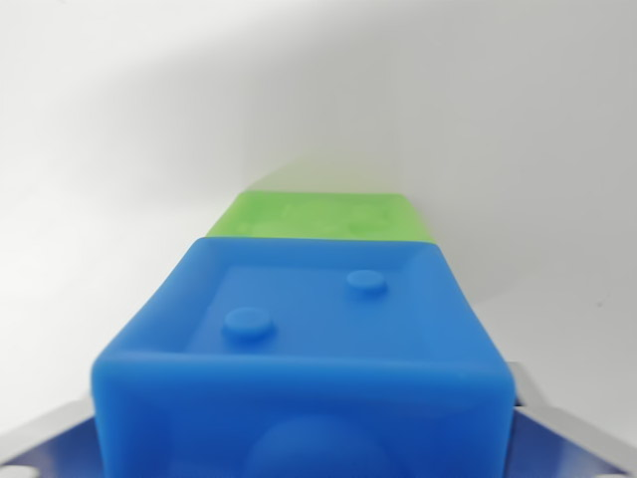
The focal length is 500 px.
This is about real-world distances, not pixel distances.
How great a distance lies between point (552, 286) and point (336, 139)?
0.089 meters

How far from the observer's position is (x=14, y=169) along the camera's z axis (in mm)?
162

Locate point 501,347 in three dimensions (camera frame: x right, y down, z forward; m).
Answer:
(0.062, 0.038, 0.180)

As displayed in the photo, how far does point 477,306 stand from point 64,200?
0.468 ft

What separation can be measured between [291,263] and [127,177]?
3.52 inches

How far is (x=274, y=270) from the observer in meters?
0.096

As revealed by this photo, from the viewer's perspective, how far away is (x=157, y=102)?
0.511 ft

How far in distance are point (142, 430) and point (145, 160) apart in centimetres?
11.0

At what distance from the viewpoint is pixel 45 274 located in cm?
17.3

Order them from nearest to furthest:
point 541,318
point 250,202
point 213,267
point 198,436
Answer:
point 198,436 → point 213,267 → point 250,202 → point 541,318

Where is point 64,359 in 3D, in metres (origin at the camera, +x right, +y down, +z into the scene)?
(-0.094, 0.043, 0.183)

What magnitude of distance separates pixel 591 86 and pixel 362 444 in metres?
0.136

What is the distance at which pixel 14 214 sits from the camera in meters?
0.167

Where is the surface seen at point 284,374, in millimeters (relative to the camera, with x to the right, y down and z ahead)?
(-6, 18, 67)

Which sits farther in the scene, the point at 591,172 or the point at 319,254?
the point at 591,172

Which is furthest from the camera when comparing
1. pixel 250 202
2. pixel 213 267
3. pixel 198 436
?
pixel 250 202

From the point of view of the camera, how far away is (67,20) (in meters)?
0.149

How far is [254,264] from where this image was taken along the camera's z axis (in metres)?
0.098

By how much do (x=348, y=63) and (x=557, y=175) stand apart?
75mm

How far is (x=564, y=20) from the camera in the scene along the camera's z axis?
0.487 ft

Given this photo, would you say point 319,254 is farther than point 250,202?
No

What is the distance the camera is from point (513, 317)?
0.176 metres

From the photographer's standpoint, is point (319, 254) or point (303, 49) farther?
point (303, 49)
